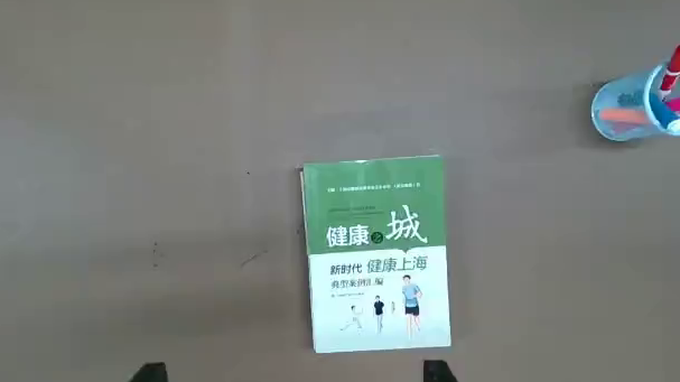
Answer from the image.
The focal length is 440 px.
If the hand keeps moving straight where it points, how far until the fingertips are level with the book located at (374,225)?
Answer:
38.8 cm.
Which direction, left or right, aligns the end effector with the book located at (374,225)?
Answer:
I'd say right.
